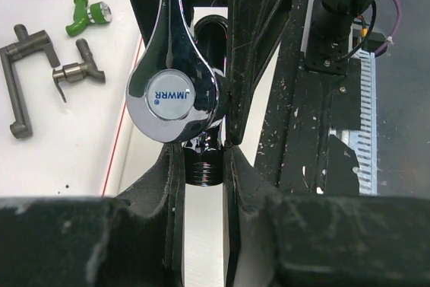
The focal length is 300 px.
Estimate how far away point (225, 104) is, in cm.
11.1
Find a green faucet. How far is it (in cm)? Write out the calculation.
Position in the image: (88, 12)
Edges: (74, 13), (106, 22)
Size in pixels = √((106 - 74)² + (22 - 13)²) = 33 px
Actual size ≈ 6.5 cm
Distance from the camera = focal length · actual size / size in pixels = 300 · 6.5 / 33 = 59.1 cm
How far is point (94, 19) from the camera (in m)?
0.551
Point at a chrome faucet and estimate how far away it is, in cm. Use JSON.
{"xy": [172, 88], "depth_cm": 9.9}
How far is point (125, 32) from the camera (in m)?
0.558
